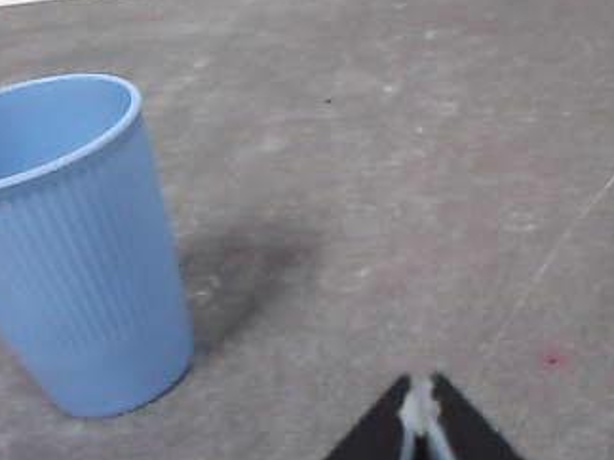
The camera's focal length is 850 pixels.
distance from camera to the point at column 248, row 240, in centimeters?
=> 40.8 cm.
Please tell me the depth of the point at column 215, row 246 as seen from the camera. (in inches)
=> 16.2 in.
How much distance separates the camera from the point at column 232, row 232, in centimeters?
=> 41.8 cm.
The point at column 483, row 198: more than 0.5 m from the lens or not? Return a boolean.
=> False
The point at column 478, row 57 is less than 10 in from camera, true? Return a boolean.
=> False
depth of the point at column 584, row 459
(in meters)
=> 0.255 m.
